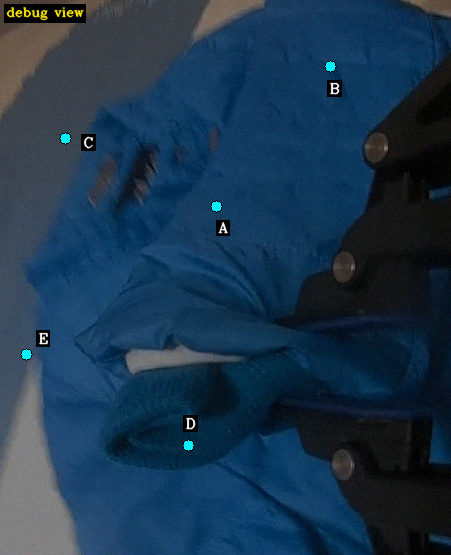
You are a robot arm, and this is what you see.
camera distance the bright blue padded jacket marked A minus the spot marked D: 12.7 centimeters
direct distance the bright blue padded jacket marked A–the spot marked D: 15.4 centimeters
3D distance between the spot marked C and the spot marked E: 25.0 centimeters
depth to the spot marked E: 27.7 centimeters
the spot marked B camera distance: 29.0 centimeters
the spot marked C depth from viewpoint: 39.7 centimeters
